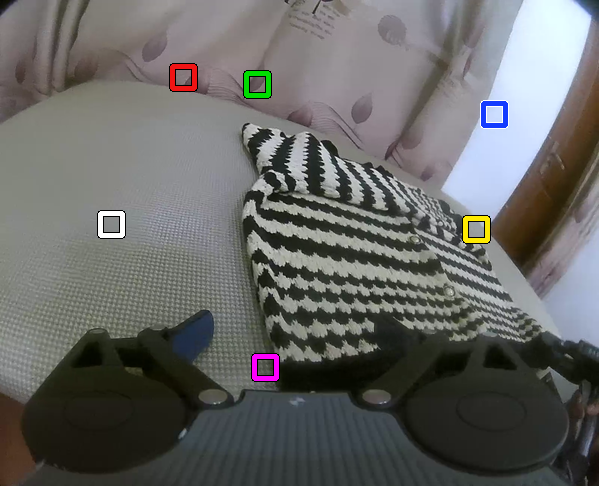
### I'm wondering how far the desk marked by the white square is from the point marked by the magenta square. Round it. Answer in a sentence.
The segment joining the point marked by the magenta square and the desk marked by the white square has a length of 6 inches.

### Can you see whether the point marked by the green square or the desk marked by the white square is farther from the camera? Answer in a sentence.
Out of the point marked by the green square and the desk marked by the white square, the one further from the camera is the point marked by the green square.

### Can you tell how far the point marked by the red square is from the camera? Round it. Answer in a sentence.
In this image, the depth of the point marked by the red square is roughly 20 inches.

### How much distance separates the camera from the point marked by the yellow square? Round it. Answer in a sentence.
In camera coordinates, the point marked by the yellow square has a depth of 27 inches.

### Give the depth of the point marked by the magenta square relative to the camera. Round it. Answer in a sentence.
The camera sees the point marked by the magenta square at a depth of 6 inches.

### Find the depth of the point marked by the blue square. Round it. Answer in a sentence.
From where the picture was taken, the point marked by the blue square is about 26 inches away.

